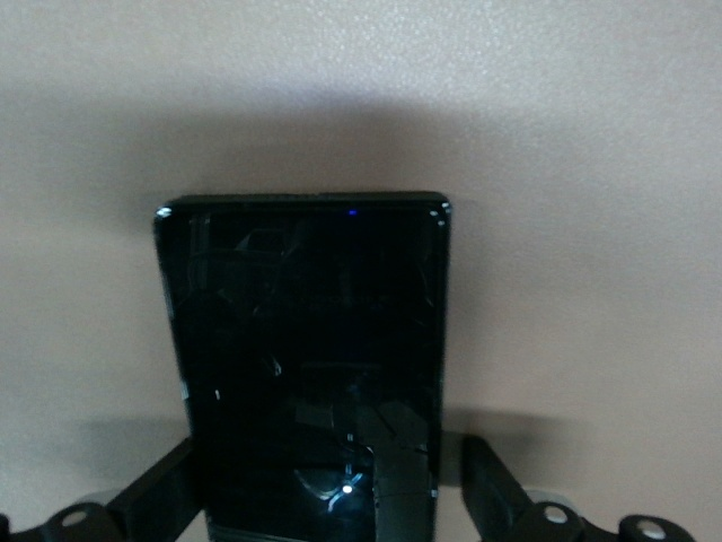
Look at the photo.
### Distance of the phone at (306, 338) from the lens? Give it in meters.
0.112

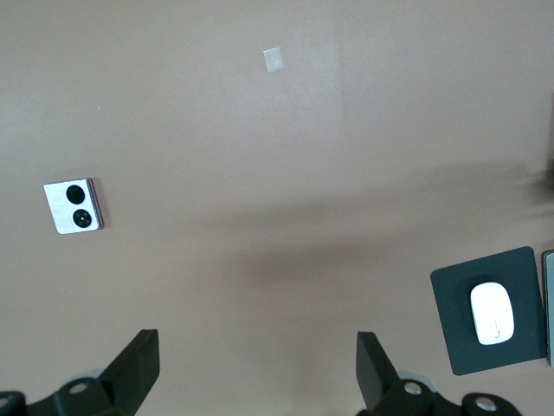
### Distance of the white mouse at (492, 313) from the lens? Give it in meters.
0.530

